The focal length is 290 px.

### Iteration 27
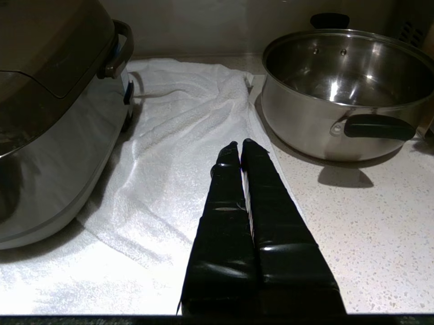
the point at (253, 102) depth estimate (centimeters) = 53.7

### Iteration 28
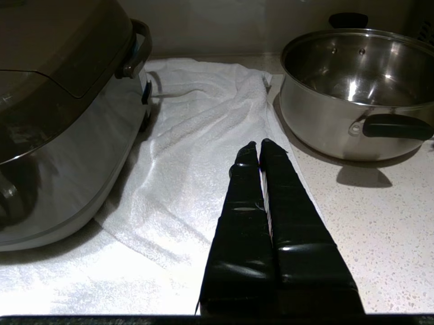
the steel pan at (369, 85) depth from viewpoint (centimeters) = 49.4
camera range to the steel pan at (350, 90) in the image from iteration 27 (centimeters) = 50.7
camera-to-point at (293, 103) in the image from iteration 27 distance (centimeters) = 39.2
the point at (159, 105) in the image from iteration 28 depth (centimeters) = 53.8
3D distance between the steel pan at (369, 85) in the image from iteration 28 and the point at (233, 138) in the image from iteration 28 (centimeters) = 26.2
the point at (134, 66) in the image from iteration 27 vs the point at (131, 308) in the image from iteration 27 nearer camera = point at (131, 308) in the image from iteration 27
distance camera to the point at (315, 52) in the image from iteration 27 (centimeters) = 52.6
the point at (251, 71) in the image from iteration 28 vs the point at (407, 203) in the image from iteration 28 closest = point at (407, 203) in the image from iteration 28
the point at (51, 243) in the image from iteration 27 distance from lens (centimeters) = 33.8
